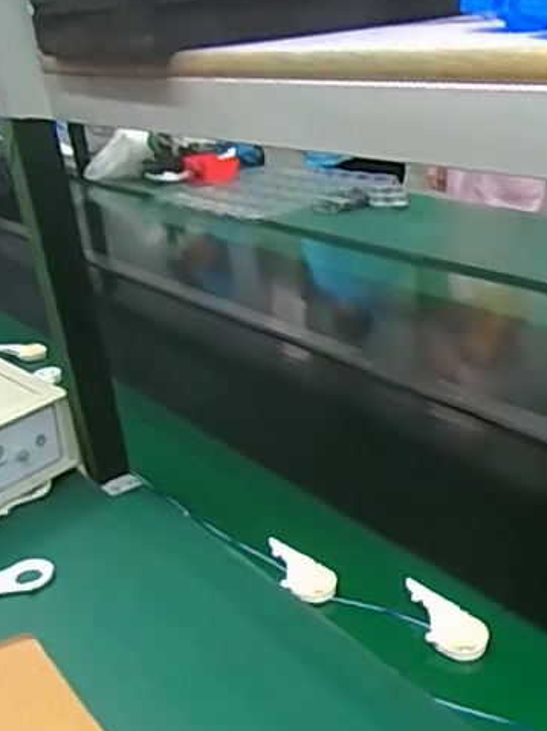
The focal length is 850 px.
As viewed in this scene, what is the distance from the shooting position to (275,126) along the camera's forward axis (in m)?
1.63

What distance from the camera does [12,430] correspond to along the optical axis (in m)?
0.94

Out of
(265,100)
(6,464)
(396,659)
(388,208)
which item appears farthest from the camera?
(388,208)

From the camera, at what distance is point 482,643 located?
0.68m

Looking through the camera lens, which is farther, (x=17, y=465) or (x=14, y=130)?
(x=17, y=465)

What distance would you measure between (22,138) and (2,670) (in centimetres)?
48.7

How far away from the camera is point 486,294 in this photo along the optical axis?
8.365 ft

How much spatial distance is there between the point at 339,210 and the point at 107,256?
3.500 feet

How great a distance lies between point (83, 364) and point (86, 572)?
9.22 inches

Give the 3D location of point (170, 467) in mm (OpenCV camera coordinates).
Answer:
(-118, 119, 968)

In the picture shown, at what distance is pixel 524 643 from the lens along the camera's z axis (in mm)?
673

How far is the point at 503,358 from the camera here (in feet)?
8.60

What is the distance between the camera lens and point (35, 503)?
3.142 ft

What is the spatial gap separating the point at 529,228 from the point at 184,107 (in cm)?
104.6

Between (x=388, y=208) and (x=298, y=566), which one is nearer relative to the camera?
(x=298, y=566)

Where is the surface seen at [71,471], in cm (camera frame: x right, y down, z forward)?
(-23.7, 12.7, 99.2)

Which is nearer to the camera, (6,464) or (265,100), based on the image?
(6,464)

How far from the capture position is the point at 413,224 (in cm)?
208.3

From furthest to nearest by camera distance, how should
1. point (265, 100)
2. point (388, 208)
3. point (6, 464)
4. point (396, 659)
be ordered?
point (388, 208) > point (265, 100) > point (6, 464) > point (396, 659)

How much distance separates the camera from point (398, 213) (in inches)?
80.48

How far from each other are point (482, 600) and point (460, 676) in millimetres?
78

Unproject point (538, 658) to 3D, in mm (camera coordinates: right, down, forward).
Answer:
(216, 238, 661)

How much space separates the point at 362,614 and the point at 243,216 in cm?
144.2
